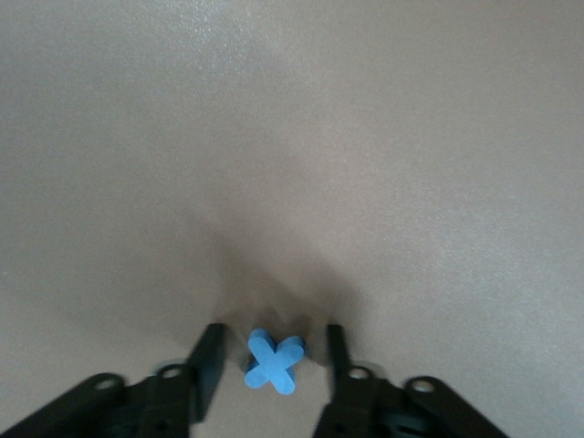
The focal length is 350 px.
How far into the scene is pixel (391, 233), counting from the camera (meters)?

around 0.145 meters

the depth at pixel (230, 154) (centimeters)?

around 14.3 centimeters

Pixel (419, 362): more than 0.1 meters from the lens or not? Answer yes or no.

yes

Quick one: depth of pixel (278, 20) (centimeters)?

around 13.5 centimeters

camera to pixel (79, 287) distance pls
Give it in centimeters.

around 15.4 centimeters

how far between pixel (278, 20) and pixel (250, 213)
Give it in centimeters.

around 7.5 centimeters

